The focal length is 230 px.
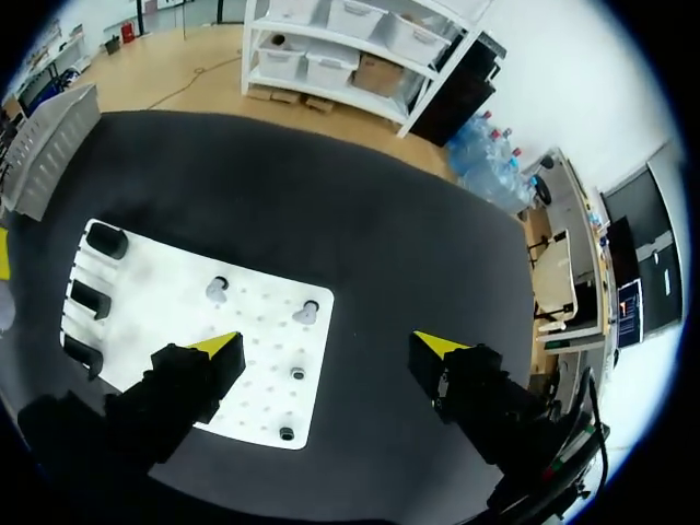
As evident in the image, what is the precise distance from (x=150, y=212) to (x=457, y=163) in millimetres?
1768

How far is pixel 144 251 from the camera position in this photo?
164mm

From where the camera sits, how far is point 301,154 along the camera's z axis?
251 millimetres

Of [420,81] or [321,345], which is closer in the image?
[321,345]

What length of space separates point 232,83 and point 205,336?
1842mm

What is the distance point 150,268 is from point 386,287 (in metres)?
0.231

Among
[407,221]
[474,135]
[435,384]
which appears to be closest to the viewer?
[435,384]

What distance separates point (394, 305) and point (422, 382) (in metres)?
0.141

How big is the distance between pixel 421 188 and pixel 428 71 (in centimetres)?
118.5

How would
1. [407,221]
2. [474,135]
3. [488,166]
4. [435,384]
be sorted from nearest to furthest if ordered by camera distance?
1. [435,384]
2. [407,221]
3. [488,166]
4. [474,135]

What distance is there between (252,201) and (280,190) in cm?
3.2

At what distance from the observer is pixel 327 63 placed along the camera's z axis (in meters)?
0.987

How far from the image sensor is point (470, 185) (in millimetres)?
1324

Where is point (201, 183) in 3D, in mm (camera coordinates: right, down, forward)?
(-143, -77, 208)

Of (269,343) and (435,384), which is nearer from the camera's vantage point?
(435,384)

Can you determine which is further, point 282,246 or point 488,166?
point 488,166

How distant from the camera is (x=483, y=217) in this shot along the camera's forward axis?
0.310 m

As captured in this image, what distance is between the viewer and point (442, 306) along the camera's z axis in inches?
9.40

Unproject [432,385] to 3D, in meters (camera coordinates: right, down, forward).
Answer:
(0.039, 0.052, 0.076)

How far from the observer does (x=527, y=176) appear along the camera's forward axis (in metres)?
1.123

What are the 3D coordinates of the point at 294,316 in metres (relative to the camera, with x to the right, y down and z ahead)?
(-0.031, 0.046, 0.168)

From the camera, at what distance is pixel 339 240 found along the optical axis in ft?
0.753

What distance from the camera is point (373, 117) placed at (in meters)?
1.434
